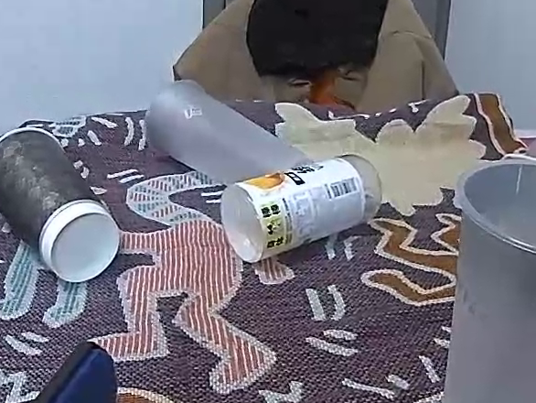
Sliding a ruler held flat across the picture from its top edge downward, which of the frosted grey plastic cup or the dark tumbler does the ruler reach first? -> The dark tumbler.
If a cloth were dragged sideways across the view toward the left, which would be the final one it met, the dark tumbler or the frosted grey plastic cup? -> The dark tumbler.
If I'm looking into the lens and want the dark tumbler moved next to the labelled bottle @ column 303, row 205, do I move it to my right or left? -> Left.
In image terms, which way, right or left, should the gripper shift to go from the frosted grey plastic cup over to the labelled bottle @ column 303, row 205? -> Left.
